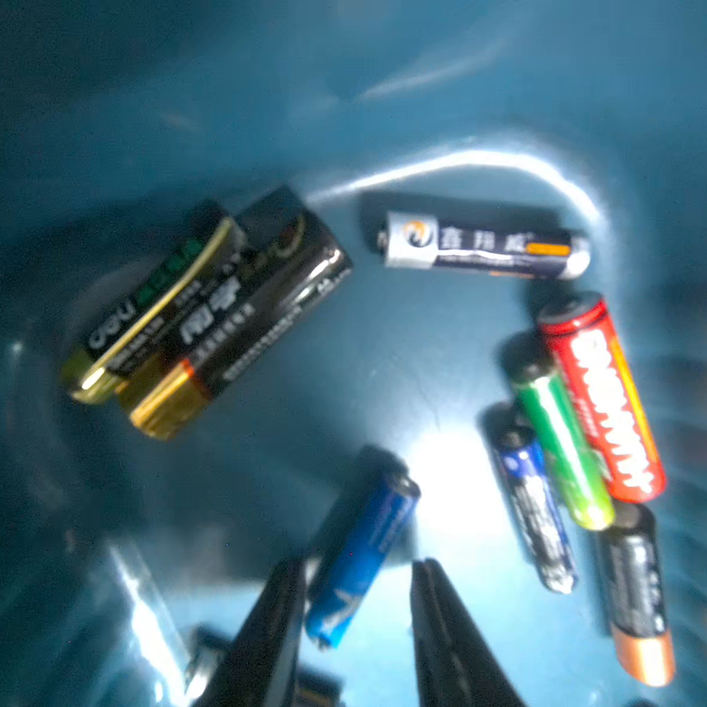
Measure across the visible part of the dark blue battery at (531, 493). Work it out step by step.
Real size: about 4.5 cm
Endpoints: (512, 426), (560, 593)
Size in pixels = sqrt((560 - 512)^2 + (593 - 426)^2) = 174 px
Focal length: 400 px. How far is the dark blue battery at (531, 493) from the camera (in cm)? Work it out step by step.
Distance = focal length * real size / size in pixels = 400 * 4.5 / 174 = 10.3 cm
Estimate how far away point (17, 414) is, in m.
0.081
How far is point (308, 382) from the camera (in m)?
0.088
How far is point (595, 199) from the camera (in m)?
0.083
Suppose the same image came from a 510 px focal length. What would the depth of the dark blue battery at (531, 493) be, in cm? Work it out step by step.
Distance = focal length * real size / size in pixels = 510 * 4.5 / 174 = 13.2 cm
